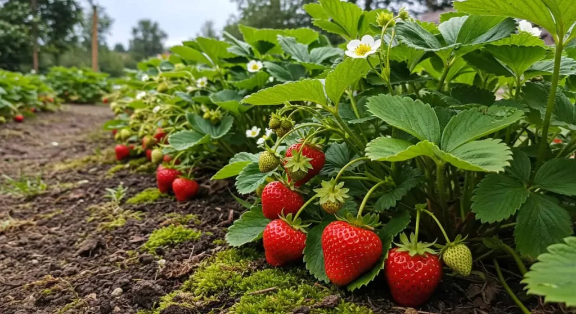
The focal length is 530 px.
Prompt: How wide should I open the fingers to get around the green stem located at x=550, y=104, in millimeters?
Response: 4

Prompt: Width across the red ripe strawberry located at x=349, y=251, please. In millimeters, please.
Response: 44

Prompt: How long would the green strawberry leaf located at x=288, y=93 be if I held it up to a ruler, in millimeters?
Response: 66

